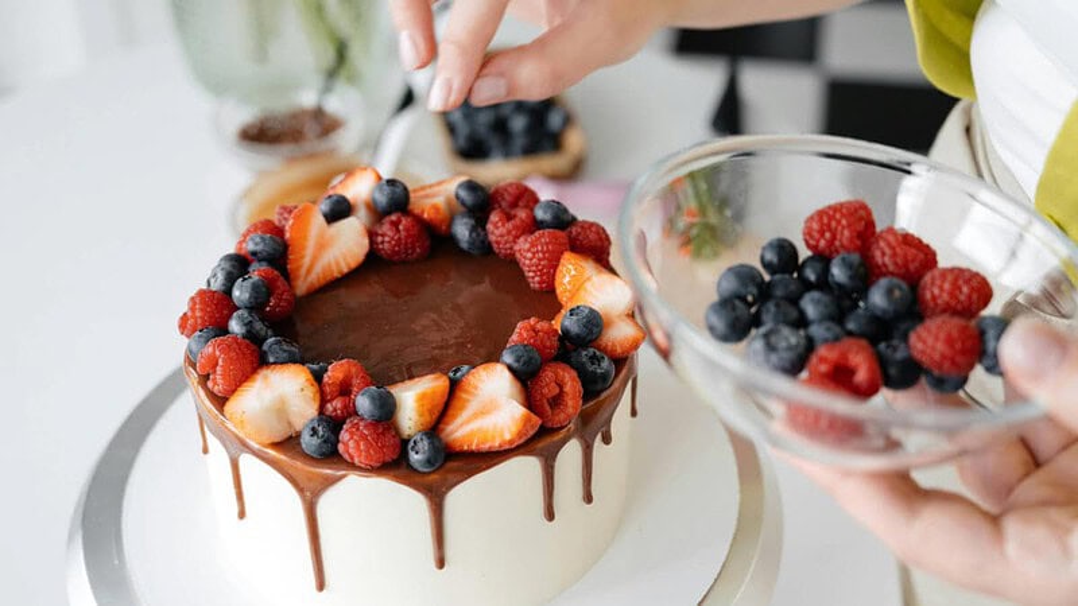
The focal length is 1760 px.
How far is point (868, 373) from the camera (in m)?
0.528
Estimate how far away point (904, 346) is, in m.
0.544
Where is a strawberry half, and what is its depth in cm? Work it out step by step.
Pixel: (487, 412)
Endpoints: (442, 441), (523, 389)
Span in pixels = sqrt((523 - 442)**2 + (441 - 389)**2) = 96 px
Real span ~ 3.2 cm
Depth = focal length * real span / span in pixels = 1760 * 3.2 / 96 = 58.7 cm
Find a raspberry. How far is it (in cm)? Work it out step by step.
Pixel: (840, 228)
Endpoints: (805, 239), (875, 220)
Span in pixels = sqrt((875 - 805)**2 + (239 - 220)**2) = 73 px
Real span ~ 2.4 cm
Depth = focal length * real span / span in pixels = 1760 * 2.4 / 73 = 57.9 cm
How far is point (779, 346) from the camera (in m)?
0.541
